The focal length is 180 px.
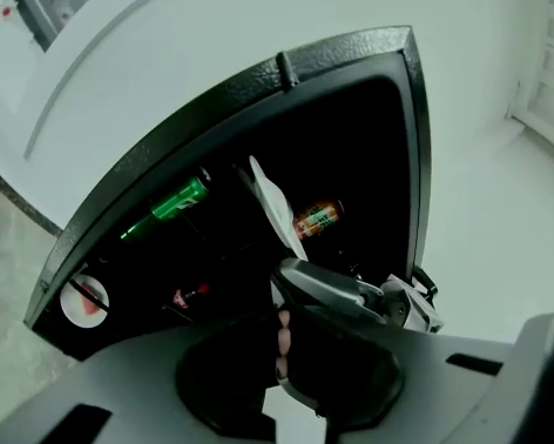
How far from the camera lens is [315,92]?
0.093m

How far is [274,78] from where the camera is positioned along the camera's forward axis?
3.41 inches

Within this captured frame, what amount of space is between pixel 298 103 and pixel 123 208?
0.146m

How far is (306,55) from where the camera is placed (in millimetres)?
81

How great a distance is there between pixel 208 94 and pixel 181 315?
1.610ft

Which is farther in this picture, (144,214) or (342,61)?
(144,214)

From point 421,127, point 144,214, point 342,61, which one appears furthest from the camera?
point 144,214

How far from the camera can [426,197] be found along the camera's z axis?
0.157 m

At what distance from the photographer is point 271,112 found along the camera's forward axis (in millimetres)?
97

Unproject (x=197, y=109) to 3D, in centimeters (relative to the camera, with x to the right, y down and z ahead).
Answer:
(-4.7, -6.7, 9.0)

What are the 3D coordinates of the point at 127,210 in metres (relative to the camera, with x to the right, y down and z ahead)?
(-0.116, -0.008, 0.114)

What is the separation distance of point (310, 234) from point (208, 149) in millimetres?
269

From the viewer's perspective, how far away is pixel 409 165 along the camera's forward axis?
5.27 inches

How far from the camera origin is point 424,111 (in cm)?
10.7

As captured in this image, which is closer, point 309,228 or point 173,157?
point 173,157

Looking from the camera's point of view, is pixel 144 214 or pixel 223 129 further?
pixel 144 214

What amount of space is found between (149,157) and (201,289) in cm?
37.9

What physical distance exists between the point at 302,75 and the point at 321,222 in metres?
0.267

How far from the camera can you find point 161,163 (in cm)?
10.2

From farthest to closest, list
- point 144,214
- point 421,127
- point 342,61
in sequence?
point 144,214 > point 421,127 > point 342,61

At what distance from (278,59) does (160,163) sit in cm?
9.8

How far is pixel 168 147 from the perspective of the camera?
9.8cm

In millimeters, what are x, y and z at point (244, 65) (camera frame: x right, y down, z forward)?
(-20, -93, 84)
